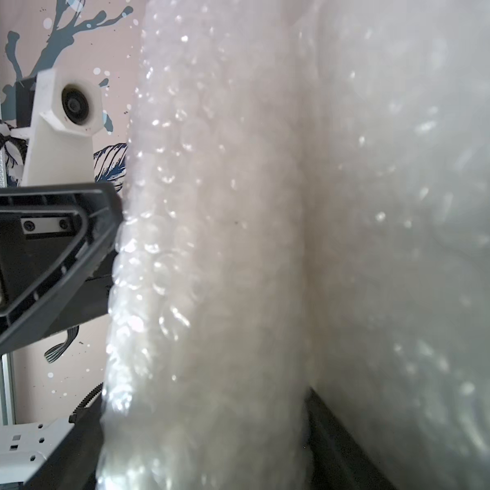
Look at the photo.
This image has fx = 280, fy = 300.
Q: How far off is the bubble wrap near <211, 80> from the hand's fingertips?
A) 9.3 centimeters
B) 13.2 centimeters
A: A)
